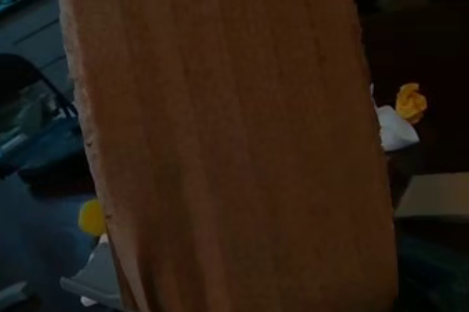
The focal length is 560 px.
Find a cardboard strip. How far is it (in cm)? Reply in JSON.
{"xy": [224, 195], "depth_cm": 7.4}
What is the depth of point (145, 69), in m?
0.072
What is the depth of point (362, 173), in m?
0.078
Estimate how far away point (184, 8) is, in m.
0.073
